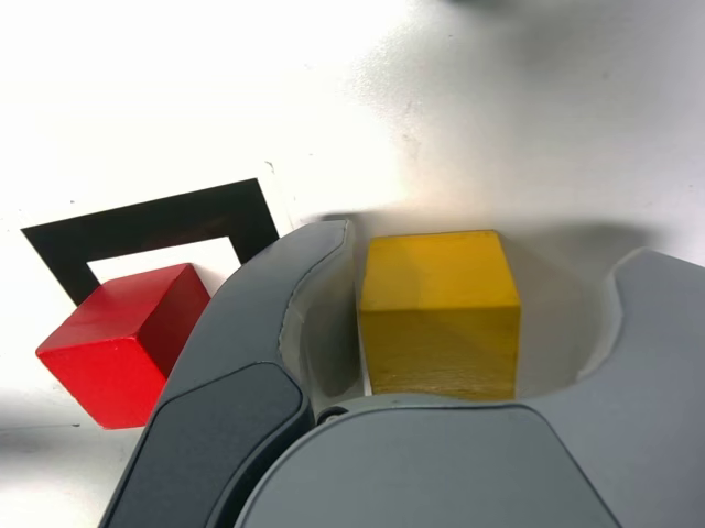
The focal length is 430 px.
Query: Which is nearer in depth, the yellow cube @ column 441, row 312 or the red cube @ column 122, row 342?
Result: the yellow cube
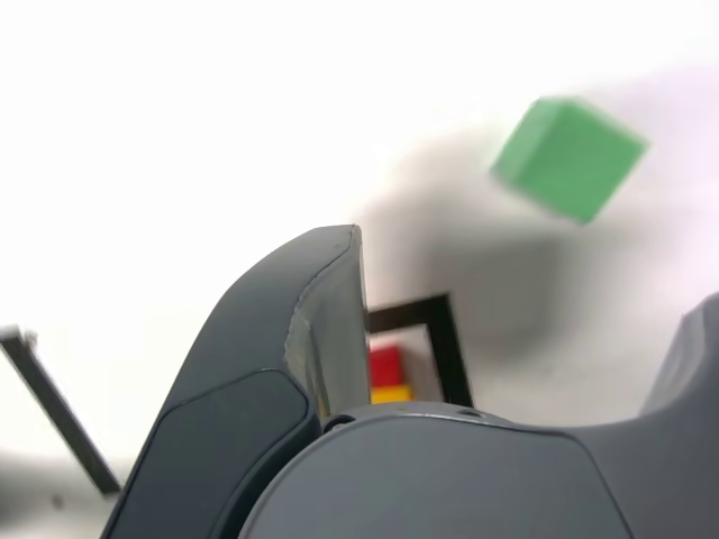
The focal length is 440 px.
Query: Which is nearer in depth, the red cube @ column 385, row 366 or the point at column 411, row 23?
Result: the point at column 411, row 23
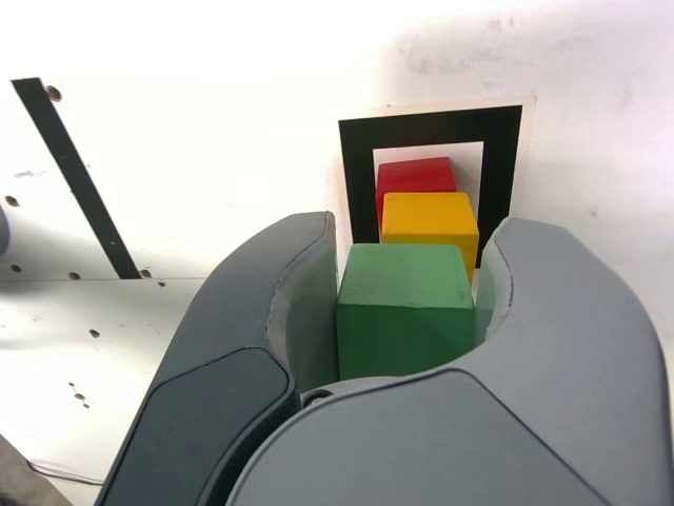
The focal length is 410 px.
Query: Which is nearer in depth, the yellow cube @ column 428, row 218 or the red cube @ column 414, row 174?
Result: the yellow cube
